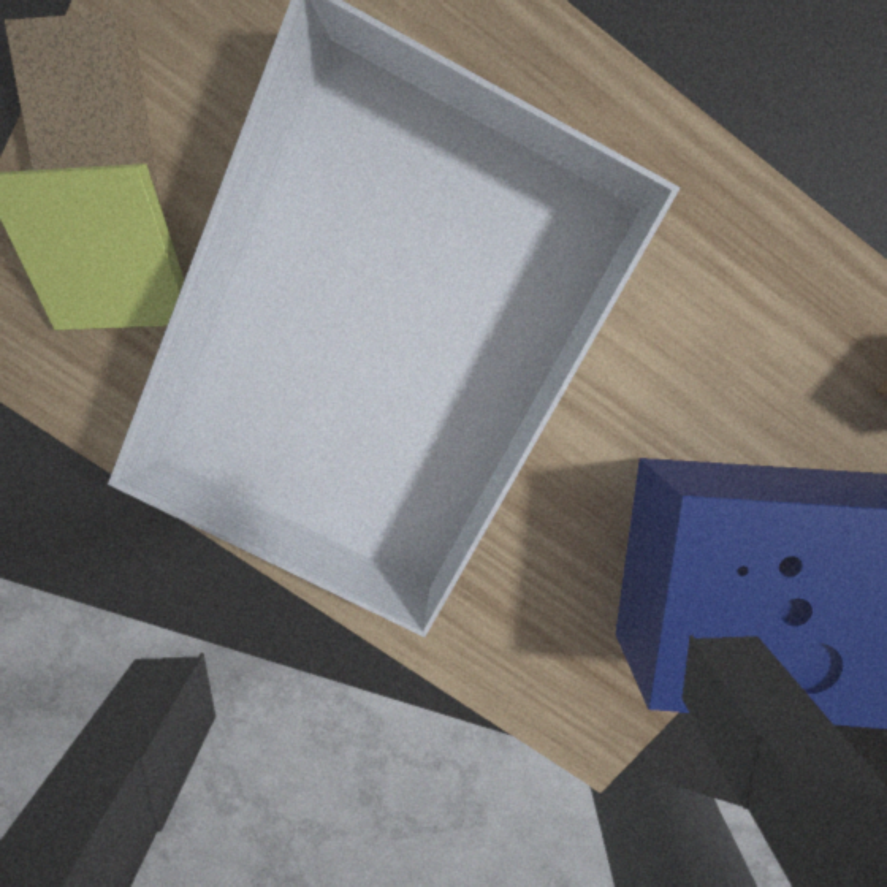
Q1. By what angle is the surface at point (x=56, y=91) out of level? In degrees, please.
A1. about 0°

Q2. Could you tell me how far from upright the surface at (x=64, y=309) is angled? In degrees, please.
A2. about 68°

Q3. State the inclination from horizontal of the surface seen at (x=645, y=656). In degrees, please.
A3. about 90°

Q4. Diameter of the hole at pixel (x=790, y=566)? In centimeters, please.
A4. about 1.0 cm

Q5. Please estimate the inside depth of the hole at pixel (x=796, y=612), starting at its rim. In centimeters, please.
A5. about 0.6 cm

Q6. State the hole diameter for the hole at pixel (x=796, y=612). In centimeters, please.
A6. about 1.3 cm

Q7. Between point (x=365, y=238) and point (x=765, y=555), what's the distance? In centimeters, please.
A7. about 23.0 cm

